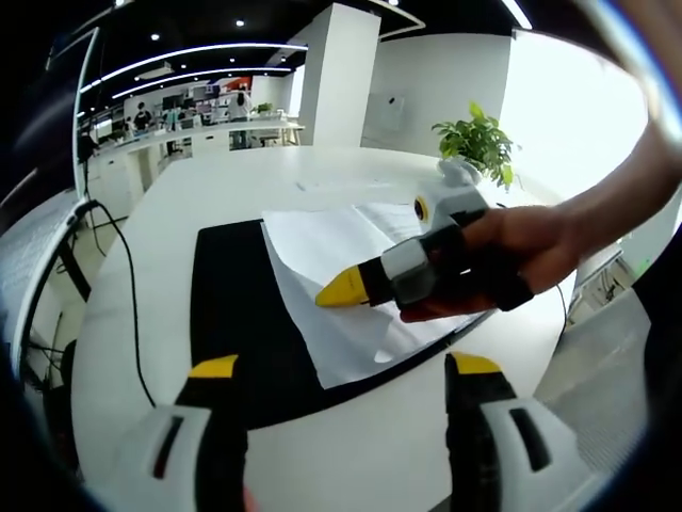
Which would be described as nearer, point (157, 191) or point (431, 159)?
point (157, 191)

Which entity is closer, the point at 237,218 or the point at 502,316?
the point at 502,316

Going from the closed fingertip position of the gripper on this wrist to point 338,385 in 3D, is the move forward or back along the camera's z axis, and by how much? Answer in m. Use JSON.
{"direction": "forward", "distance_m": 0.055}

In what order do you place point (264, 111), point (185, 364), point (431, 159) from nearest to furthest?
point (185, 364) → point (431, 159) → point (264, 111)

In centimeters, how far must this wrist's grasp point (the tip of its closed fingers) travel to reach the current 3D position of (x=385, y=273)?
7.5

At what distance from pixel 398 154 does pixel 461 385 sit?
1317 millimetres

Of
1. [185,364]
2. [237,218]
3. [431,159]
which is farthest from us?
[431,159]

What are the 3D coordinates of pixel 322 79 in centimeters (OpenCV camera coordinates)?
(-26.3, -213.0, 209.1)

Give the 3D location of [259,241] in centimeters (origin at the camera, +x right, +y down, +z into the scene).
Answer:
(-12.8, -2.2, 32.3)

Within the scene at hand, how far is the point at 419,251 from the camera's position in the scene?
0.155 metres

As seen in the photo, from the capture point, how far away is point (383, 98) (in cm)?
286.2

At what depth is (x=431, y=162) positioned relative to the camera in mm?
1186

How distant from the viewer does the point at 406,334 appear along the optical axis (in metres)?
0.219

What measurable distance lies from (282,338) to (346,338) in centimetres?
6.2

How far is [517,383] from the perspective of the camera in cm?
16.9

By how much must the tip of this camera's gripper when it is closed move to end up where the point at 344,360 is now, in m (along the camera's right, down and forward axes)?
(-0.003, 0.036, 0.075)

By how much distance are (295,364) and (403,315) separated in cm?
10.6

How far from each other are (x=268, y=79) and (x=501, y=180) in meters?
7.175

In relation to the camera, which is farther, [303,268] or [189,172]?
[189,172]

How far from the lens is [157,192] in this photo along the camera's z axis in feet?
1.472

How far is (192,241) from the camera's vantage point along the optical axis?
0.302m

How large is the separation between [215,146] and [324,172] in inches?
72.71

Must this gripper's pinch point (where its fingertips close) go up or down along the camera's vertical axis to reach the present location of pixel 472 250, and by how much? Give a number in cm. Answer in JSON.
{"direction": "up", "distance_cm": 6.3}

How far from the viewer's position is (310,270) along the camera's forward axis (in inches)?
11.19

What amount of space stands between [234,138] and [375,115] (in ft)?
8.614

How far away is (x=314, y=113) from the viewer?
2.379 meters

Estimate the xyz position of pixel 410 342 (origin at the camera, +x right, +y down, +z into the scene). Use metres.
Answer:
(0.068, 0.088, 0.211)
